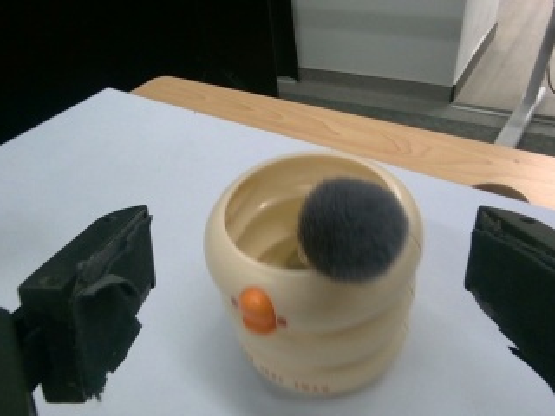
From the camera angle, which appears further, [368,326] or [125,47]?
[125,47]

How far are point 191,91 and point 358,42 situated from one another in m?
1.316

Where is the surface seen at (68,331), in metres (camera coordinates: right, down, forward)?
(-0.036, 0.021, 0.063)

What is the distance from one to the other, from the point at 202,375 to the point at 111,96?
18.25 inches

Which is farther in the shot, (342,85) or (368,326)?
(342,85)

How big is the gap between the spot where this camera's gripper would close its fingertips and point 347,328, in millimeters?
66

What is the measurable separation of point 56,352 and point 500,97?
1.870m

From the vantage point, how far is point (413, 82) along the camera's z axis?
1.645m

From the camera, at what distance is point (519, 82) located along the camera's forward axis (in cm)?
165.5

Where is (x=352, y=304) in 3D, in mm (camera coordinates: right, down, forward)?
(30, 38, 150)

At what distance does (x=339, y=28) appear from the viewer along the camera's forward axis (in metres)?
1.667

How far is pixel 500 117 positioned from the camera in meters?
1.492

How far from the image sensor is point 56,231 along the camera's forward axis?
0.342 metres

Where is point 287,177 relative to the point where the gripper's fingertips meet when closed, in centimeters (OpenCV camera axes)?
(-0.2, -2.3, 9.7)

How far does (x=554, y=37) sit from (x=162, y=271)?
5.106 feet

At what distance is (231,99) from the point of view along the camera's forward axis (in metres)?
0.533

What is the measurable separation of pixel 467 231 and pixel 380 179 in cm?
13.4

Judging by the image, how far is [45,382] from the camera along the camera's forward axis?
0.219 feet

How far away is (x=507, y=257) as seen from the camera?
80mm

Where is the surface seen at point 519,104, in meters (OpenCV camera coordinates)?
(0.930, -0.397, 1.446)

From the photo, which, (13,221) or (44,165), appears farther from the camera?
(44,165)

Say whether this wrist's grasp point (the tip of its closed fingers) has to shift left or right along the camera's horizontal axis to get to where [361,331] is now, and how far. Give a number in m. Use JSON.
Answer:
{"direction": "right", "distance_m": 0.029}

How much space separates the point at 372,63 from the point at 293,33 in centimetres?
38.8

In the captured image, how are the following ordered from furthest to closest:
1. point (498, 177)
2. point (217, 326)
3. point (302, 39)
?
point (302, 39) > point (498, 177) > point (217, 326)

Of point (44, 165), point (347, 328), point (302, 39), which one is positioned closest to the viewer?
point (347, 328)

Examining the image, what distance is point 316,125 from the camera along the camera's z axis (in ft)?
1.490

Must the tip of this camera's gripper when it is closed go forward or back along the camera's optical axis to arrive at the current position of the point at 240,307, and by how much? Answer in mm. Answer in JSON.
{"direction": "forward", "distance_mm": 42}
